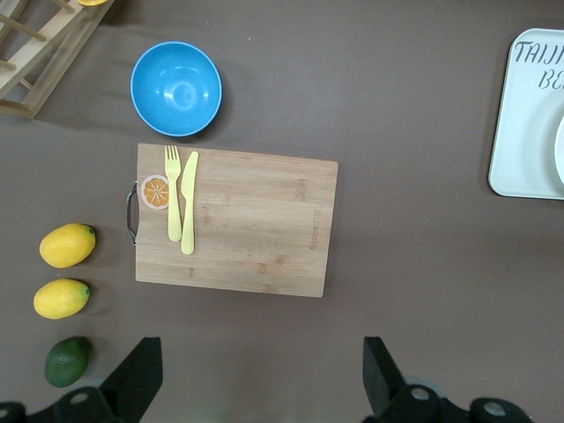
the wooden cutting board at pixel (x=256, y=220) z distance from camera ... 57.7 centimetres
the surface at (x=435, y=237) depth from viewpoint ... 59.9 centimetres
Euclidean the surface at (x=330, y=252)–the surface at (x=217, y=171) ... 23.9 centimetres
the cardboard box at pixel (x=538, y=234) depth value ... cardboard box not found
